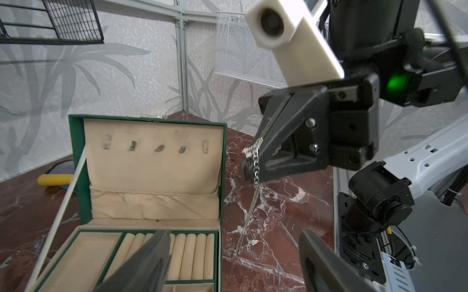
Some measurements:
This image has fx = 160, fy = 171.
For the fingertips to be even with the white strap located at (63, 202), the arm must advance 0.109 m.
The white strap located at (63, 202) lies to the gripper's left.
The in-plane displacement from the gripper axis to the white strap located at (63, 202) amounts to 0.238 m left and 0.083 m down.
